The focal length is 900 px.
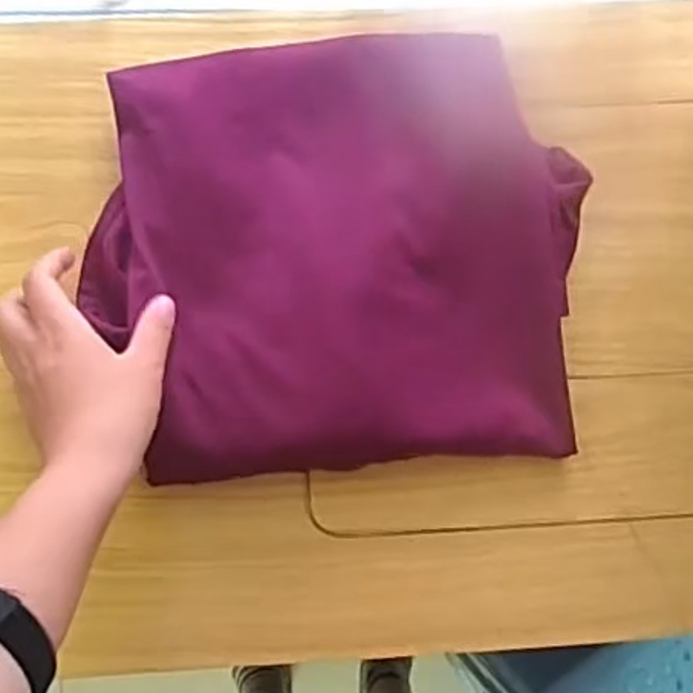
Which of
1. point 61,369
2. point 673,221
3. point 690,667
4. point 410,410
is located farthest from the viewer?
point 690,667

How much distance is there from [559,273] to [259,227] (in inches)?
7.48

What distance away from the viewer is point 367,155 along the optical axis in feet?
1.878

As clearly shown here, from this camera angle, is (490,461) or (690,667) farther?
(690,667)

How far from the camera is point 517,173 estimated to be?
561mm

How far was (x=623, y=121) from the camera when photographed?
616mm

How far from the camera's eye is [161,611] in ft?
1.860

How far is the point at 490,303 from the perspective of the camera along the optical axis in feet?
1.809

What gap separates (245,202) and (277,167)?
3.1 centimetres

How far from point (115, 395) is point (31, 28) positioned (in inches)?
11.21

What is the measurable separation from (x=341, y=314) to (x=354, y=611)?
0.189 meters

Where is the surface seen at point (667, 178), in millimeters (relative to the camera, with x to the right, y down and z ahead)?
(220, -115, 615)

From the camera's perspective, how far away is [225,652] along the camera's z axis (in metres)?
0.571

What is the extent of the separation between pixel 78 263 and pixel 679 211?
40.3 centimetres

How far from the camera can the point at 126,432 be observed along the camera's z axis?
483 millimetres

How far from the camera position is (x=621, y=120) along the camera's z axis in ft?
2.020

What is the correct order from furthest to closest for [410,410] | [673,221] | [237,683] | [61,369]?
1. [237,683]
2. [673,221]
3. [410,410]
4. [61,369]

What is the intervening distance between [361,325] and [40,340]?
7.38 inches

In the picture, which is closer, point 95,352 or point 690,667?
point 95,352

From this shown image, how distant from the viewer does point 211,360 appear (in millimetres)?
559

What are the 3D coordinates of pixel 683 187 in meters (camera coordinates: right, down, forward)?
(0.230, -0.109, 0.615)

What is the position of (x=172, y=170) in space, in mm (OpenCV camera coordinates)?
(-110, -111, 570)

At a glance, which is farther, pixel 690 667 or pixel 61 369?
pixel 690 667
